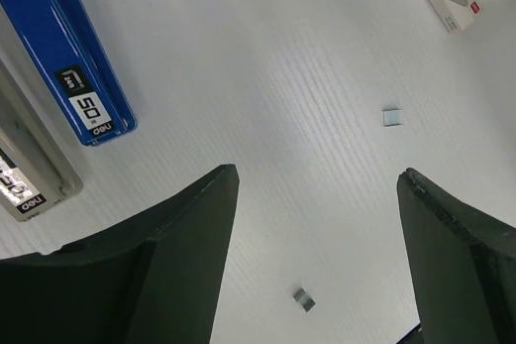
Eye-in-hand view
fingertip plane to the grey metal rail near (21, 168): 2.8 centimeters
range to the stapler from gripper tips: 15.0 centimeters
the grey metal rail horizontal side vs hand: left
